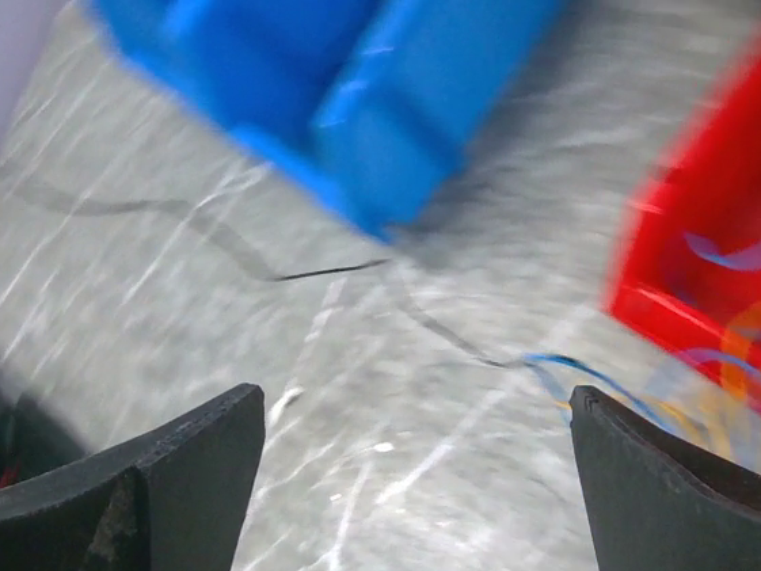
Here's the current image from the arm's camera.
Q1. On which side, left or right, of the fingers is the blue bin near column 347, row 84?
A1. left

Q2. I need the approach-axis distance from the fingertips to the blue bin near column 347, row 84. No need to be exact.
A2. 7 in

